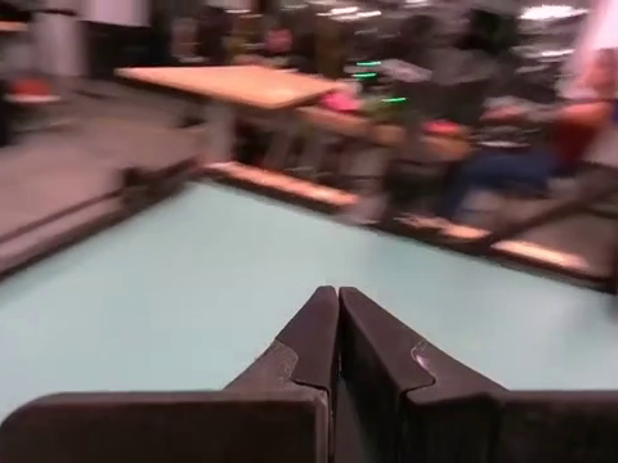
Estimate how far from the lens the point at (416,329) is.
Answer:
Its depth is about 0.520 meters.
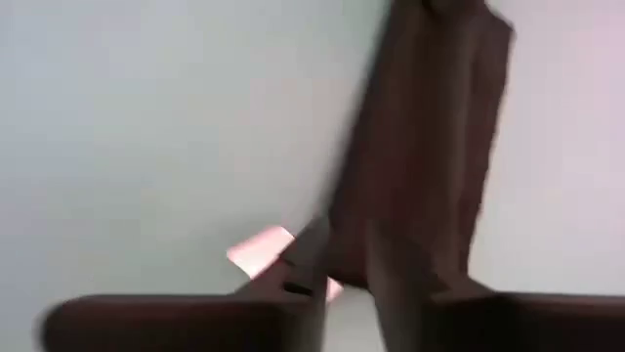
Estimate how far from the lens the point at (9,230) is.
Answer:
Its depth is about 0.146 meters.
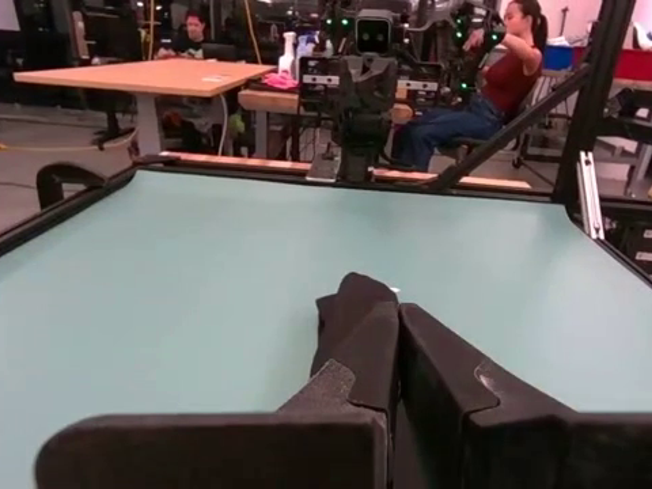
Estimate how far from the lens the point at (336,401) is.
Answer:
Its depth is about 0.061 meters.
